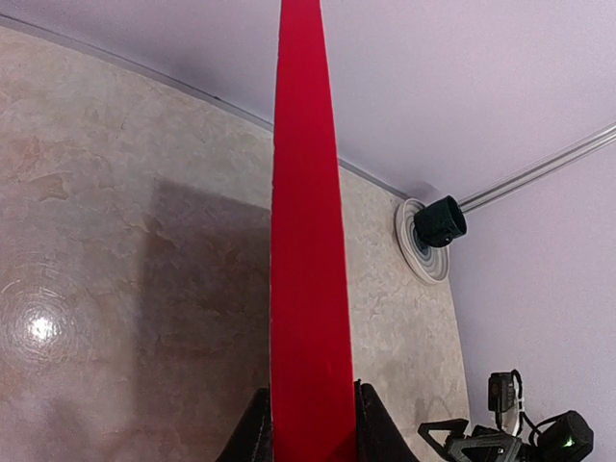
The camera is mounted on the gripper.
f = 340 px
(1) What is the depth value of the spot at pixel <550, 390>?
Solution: 21.5 inches
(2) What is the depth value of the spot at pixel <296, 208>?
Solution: 3.6 inches
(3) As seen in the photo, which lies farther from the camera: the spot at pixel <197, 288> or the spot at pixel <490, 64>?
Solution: The spot at pixel <490, 64>
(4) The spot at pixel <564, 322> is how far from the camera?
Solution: 22.4 inches
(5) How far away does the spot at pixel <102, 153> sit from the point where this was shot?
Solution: 12.0 inches
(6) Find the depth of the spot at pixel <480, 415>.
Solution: 24.7 inches
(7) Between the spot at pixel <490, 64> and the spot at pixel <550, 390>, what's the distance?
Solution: 25.8 inches
